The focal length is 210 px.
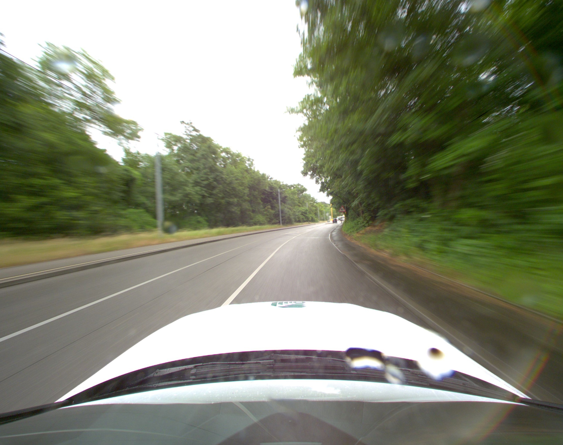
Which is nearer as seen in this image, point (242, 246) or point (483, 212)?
point (483, 212)

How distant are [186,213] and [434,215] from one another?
110 feet

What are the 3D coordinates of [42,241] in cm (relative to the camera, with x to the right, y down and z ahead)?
(-1130, 93, 982)

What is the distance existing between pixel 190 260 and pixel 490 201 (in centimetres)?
998

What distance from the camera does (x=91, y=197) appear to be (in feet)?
42.9

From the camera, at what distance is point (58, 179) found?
11875mm

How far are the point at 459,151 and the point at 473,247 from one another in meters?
2.21

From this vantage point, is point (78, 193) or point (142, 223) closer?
point (78, 193)

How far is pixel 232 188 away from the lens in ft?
118

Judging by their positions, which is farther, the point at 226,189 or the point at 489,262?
the point at 226,189

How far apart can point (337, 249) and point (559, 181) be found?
8.24 meters

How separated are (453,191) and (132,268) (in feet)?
35.2

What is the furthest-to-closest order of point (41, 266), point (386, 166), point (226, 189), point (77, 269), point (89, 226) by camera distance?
point (226, 189), point (89, 226), point (386, 166), point (41, 266), point (77, 269)

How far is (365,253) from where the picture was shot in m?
8.93

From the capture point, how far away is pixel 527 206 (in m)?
5.01

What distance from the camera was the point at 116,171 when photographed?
1716 cm

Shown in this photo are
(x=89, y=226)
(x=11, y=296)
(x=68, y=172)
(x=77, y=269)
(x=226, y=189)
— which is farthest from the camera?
(x=226, y=189)

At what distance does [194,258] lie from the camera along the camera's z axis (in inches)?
354

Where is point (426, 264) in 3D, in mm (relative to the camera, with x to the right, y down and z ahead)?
(3758, 1143, 5621)

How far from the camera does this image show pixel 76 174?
1247 centimetres

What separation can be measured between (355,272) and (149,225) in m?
20.6

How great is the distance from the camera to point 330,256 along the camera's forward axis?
9158mm

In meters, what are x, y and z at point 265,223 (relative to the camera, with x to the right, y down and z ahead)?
(-4.16, 0.36, 44.81)
